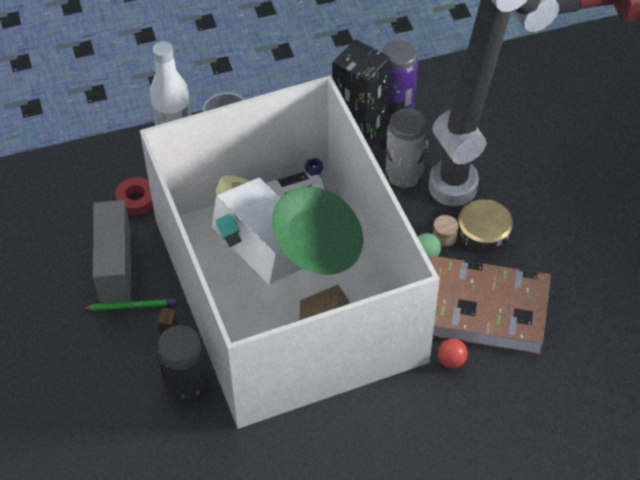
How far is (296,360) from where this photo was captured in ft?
5.840

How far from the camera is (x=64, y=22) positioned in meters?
3.327

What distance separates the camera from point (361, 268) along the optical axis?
2028 mm

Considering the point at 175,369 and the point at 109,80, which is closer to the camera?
the point at 175,369

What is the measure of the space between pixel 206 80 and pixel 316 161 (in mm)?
1210

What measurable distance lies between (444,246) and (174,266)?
42.4cm

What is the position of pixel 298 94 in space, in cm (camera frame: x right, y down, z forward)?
(-3.2, -22.0, 197.0)

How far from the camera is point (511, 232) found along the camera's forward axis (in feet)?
6.793

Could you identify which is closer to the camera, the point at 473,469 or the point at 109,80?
the point at 473,469

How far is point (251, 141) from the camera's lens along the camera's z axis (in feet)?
6.609

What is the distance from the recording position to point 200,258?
80.35 inches

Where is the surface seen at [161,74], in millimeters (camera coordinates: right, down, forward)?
(-245, -256, 2019)

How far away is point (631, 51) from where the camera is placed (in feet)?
7.553

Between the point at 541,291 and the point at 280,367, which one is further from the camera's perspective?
the point at 541,291

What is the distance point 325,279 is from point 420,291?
0.286 m

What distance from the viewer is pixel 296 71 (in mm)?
3222

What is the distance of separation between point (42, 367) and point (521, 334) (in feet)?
2.327
